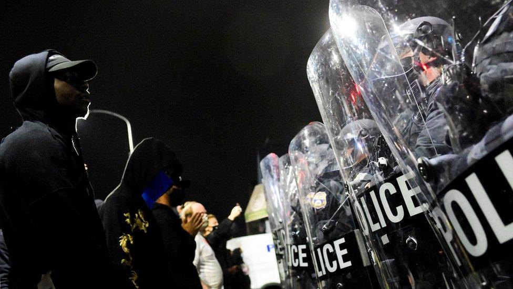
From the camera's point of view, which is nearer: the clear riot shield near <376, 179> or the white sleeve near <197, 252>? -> The clear riot shield.
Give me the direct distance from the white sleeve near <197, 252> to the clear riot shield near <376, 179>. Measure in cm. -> Around 205 centimeters.
